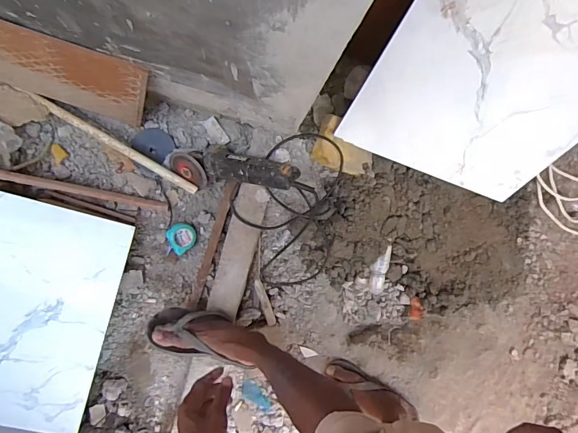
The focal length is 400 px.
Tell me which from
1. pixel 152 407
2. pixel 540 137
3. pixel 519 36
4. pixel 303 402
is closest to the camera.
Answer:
pixel 303 402

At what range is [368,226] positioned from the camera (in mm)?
968

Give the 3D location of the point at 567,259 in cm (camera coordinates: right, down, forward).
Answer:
(73.5, 11.5, 105.3)

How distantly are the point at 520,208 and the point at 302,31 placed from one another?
2.892 feet

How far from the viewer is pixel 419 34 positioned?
724mm

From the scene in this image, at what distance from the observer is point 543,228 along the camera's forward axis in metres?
1.04

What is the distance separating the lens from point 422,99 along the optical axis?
0.83 metres

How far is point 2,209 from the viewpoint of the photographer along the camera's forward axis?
0.84 meters

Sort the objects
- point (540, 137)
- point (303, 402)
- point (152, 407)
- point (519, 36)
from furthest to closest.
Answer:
point (152, 407), point (540, 137), point (519, 36), point (303, 402)

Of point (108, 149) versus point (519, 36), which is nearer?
point (519, 36)

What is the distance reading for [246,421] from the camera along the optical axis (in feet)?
3.30

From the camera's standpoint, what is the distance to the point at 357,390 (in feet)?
3.10

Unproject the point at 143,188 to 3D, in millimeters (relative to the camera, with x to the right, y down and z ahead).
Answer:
(-346, -67, 952)

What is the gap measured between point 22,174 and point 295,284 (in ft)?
2.23

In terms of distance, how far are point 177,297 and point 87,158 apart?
1.300ft

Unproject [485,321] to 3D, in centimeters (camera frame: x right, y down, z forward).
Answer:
(50.2, 26.8, 101.9)

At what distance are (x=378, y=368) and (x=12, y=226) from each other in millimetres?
901

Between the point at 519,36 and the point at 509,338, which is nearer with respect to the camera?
the point at 519,36

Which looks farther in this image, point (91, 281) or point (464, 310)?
point (464, 310)

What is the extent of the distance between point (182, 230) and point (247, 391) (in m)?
0.43

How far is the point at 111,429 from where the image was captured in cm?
98.0

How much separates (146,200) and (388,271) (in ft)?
2.07

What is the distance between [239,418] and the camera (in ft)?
3.29
